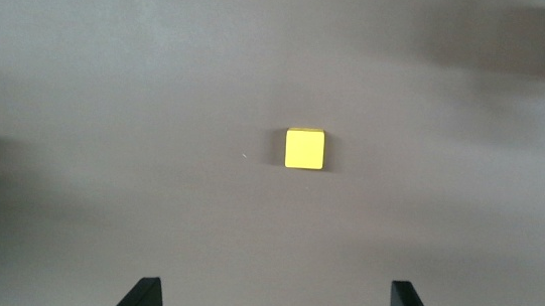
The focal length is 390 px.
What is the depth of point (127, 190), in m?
0.58
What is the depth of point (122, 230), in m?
0.59
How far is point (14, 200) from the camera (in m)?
0.59
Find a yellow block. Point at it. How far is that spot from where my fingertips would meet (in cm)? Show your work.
Where the fingertips would meet: pixel (280, 290), depth ≈ 16.4 cm
Yellow block: pixel (304, 142), depth ≈ 51.3 cm
Ahead = object depth − fingertip depth = 51.3 − 16.4 = 34.9 cm
Right of the fingertips ≈ 0.9 cm
Down from the fingertips ≈ -6.8 cm
Total distance = √(ahead² + right² + down²) = √(34.9² + 0.9² + (-6.8)²) = 35.6 cm
